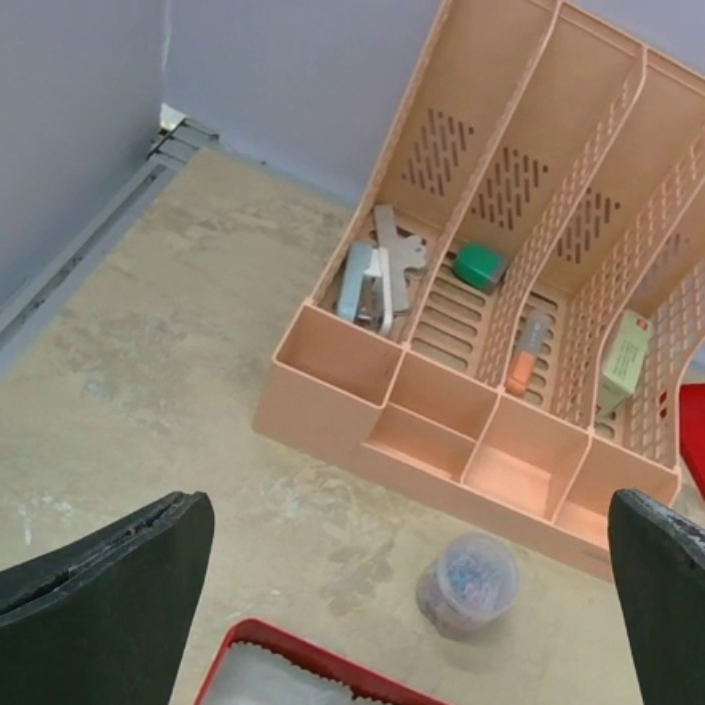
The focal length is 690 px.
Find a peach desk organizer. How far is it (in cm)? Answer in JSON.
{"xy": [670, 152], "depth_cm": 61.8}
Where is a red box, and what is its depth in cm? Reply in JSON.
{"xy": [256, 632], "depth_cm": 40.8}
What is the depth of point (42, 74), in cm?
49.6
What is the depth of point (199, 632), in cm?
43.1
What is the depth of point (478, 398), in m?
0.531
